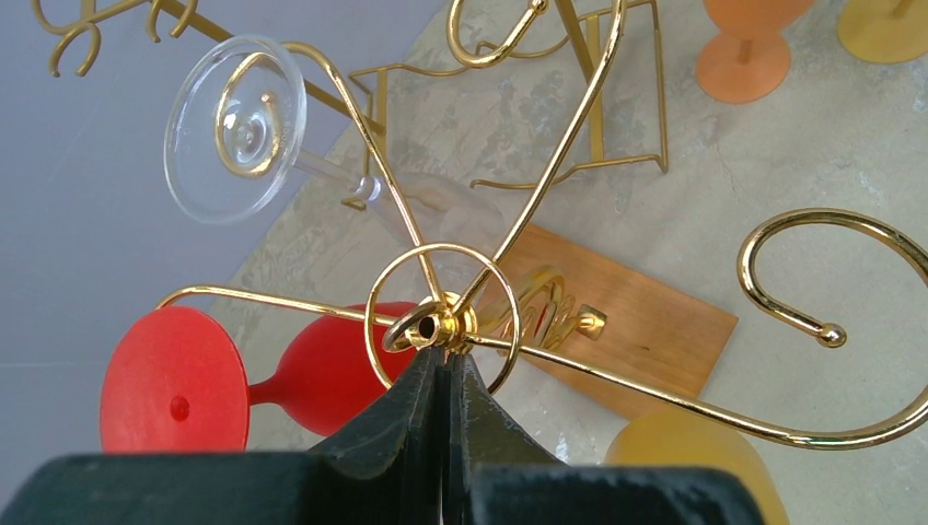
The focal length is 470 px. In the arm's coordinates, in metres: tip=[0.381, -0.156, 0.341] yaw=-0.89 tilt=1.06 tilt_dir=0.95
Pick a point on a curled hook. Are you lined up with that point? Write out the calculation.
Curled hook: at (85, 26)
Spot straight below the gripper: (602, 342)
Gap right in the picture ≈ -0.217 m
Gap up in the picture ≈ 0.169 m
Picture right, in the arm's axes = (cos(yaw), sin(yaw)) = (cos(-0.89), sin(-0.89)) = (0.629, -0.777)
Picture up, in the arm's axes = (-sin(yaw), cos(yaw)) = (0.777, 0.629)
Move = gap right * picture right + gap up * picture up = -0.217 * (0.629, -0.777) + 0.169 * (0.777, 0.629) = (-0.005, 0.275) m
Target = tip + move = (0.381, -0.156) + (-0.005, 0.275) = (0.376, 0.119) m
Distance to move = sqrt((-0.005)^2 + 0.275^2) = 0.275 m
Lined up (within 0.02 m)? 0.275 >= 0.02, so no
